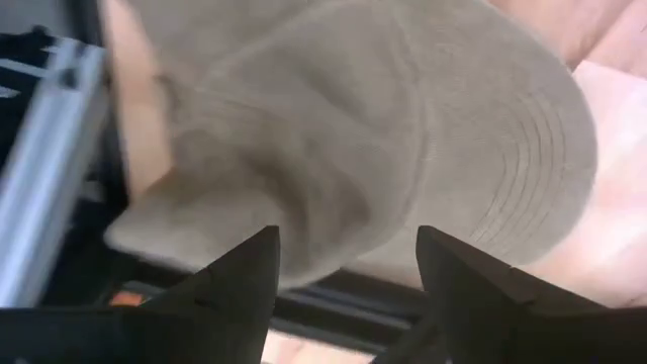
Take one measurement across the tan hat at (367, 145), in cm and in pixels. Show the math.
Actual span ≈ 20.0 cm
Endpoints: (173, 145), (595, 145)
Span in pixels = 595 - 173 = 422 px
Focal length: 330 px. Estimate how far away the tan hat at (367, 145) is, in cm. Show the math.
Depth = focal length · actual span / span in pixels = 330 · 20.0 / 422 = 15.6 cm
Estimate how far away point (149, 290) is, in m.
0.224
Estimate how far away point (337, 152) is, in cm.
15.9
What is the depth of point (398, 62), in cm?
13.3
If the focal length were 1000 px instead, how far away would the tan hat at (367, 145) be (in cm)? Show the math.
Depth = focal length · actual span / span in pixels = 1000 · 20.0 / 422 = 47.4 cm
